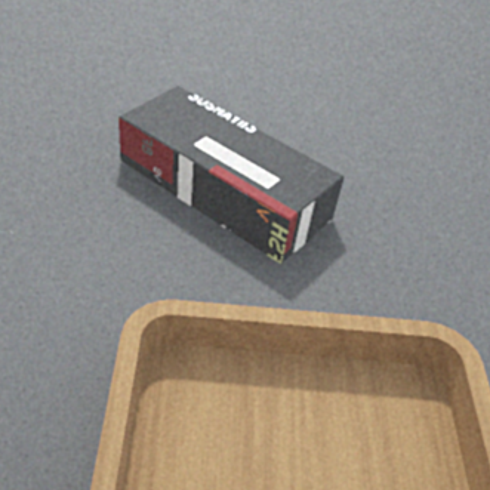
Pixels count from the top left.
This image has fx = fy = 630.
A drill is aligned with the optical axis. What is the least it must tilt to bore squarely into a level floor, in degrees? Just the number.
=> 46
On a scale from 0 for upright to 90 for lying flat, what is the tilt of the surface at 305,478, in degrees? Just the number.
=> 90
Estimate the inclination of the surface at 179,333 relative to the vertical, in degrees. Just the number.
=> 0
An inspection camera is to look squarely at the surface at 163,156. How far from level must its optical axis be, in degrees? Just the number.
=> 0
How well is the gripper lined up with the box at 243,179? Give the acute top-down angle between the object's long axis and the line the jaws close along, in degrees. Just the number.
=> 41
